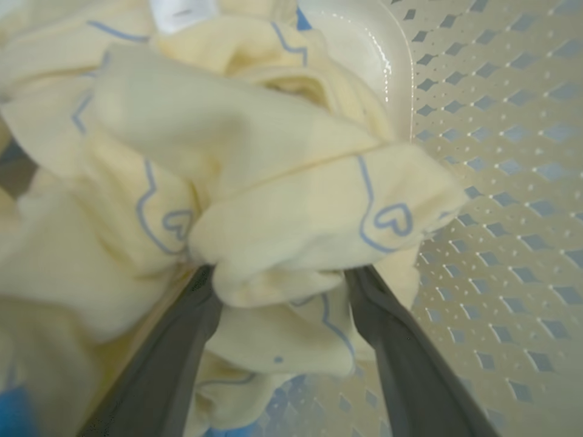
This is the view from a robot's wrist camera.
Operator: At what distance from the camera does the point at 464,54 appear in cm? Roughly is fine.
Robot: 16 cm
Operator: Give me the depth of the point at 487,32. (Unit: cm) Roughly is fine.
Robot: 16 cm
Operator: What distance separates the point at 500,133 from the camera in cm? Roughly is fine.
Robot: 18 cm
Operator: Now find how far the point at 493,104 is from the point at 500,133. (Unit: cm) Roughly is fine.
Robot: 2 cm
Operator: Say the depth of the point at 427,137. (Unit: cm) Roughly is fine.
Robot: 18 cm
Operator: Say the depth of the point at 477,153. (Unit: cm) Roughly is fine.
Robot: 18 cm
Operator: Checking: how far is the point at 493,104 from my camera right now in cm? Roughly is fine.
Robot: 18 cm
